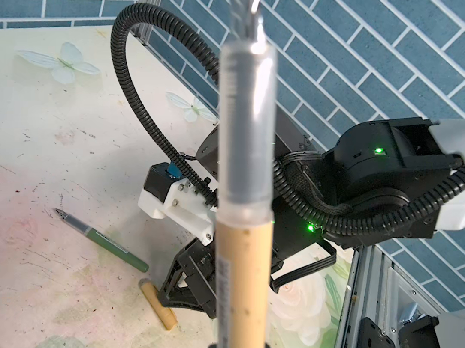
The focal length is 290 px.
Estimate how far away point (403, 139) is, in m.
0.194
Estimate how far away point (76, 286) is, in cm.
30.9
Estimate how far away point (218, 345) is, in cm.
6.7
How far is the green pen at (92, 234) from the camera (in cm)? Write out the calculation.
Actual size ≈ 12.5 cm
Edge pixels: (56, 210), (147, 270)
Size in pixels = √((147 − 56)² + (270 − 210)²) = 109 px
Depth = focal length × actual size / size in pixels = 290 × 12.5 / 109 = 33.3 cm
